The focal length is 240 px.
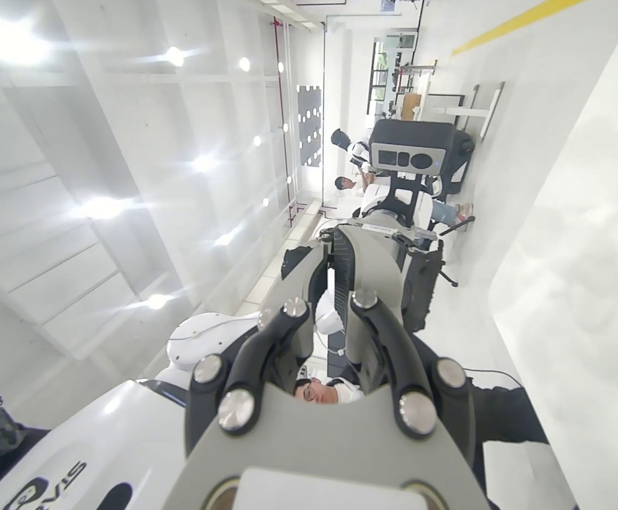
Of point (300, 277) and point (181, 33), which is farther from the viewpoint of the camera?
point (181, 33)

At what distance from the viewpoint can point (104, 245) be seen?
132.13 inches

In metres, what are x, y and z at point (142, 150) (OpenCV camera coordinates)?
(-2.296, -1.478, 3.464)

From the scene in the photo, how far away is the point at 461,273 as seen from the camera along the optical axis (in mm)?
2164

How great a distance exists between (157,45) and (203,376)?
486.1cm

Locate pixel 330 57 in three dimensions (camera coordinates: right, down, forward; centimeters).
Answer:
(56.2, -495.3, 562.3)

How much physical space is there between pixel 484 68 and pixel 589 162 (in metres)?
3.006

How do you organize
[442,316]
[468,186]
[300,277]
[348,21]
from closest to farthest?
[300,277]
[468,186]
[442,316]
[348,21]

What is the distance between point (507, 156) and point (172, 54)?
14.875 ft

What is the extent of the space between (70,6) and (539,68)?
4427 mm

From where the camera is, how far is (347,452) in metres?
0.057

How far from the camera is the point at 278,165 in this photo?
251.27 inches

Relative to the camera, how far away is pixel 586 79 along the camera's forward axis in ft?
3.254

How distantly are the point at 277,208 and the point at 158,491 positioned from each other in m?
6.554

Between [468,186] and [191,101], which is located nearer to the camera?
[468,186]

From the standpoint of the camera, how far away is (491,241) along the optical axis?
1702 millimetres

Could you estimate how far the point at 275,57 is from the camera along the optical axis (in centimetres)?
549.7

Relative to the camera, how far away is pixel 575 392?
250mm

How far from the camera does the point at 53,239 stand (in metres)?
2.941

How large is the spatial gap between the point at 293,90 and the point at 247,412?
7536 millimetres

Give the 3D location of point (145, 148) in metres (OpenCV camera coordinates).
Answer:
(-2.273, -1.517, 3.480)

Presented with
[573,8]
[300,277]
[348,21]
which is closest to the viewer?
[300,277]

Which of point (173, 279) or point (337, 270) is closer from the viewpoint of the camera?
point (337, 270)
